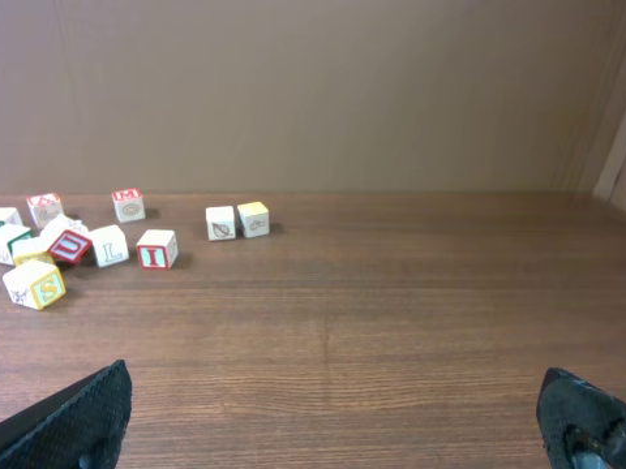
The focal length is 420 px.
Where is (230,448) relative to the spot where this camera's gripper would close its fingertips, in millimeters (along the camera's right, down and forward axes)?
(-57, 101, 174)

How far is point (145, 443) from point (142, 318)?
0.417ft

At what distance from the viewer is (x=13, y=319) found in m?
0.37

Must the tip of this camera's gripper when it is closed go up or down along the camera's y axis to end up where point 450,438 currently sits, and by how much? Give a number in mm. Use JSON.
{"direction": "down", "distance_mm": 101}

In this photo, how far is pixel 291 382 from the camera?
1.038 ft

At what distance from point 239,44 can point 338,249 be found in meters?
0.28

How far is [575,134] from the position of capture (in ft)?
2.05

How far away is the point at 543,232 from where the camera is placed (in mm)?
541

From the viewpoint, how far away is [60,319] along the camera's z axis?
37.2cm

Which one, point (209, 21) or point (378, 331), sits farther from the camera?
point (209, 21)

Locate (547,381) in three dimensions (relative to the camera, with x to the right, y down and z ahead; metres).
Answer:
(0.051, 0.032, 0.090)

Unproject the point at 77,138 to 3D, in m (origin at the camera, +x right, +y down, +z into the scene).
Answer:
(-0.309, -0.127, 0.571)

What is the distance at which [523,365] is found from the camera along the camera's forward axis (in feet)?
1.10

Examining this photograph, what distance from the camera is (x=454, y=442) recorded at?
27.4 centimetres

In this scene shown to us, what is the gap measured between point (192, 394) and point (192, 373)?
2.0cm

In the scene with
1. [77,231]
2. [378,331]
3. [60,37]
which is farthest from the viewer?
[60,37]

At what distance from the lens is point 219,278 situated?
1.418ft

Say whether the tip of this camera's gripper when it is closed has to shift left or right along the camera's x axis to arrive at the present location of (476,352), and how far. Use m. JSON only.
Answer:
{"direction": "right", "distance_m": 0.133}

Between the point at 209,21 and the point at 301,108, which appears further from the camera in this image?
the point at 301,108

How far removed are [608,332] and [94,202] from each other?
616 mm

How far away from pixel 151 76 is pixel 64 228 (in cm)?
22.0

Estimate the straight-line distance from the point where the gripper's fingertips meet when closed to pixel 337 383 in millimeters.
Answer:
235

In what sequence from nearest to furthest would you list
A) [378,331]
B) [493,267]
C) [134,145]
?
1. [378,331]
2. [493,267]
3. [134,145]

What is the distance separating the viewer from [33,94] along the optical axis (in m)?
0.54

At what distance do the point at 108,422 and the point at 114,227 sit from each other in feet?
1.31

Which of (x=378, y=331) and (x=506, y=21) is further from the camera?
(x=506, y=21)

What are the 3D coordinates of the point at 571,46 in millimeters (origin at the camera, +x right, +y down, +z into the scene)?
(358, -260, 560)
